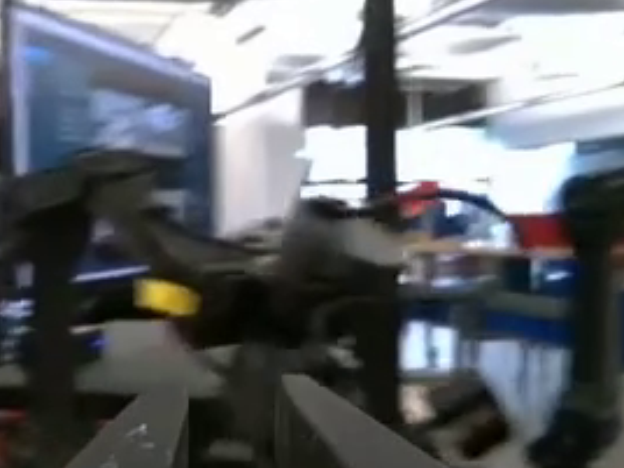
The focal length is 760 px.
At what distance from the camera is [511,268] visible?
15.131 ft

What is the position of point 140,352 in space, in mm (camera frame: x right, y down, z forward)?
(-295, 204, 1264)

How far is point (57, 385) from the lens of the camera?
68.1 cm

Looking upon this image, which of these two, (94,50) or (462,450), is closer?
(462,450)

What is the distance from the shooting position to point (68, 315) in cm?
68.3

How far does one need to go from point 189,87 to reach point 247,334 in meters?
1.15

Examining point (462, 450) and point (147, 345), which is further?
point (147, 345)

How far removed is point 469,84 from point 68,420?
5.99m

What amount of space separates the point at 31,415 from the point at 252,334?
0.34 m

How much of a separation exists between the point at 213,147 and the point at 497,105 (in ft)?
16.59

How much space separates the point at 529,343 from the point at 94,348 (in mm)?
3583

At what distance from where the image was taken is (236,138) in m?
5.81

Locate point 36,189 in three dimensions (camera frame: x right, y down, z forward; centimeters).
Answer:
(-23.8, -4.0, 62.6)

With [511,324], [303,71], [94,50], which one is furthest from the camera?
[303,71]

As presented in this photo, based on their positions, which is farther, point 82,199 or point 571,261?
point 571,261

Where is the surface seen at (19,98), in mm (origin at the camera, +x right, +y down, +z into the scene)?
(-406, -191, 1010)

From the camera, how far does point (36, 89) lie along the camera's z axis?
1045 mm

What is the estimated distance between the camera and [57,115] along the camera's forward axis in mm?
1088

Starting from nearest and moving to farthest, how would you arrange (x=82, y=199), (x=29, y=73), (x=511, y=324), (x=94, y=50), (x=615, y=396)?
1. (x=82, y=199)
2. (x=615, y=396)
3. (x=29, y=73)
4. (x=94, y=50)
5. (x=511, y=324)

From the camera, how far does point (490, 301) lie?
4534 mm

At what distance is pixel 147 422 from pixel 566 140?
667.4 centimetres

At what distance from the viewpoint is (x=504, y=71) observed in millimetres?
6355

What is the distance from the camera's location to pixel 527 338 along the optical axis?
175.21 inches
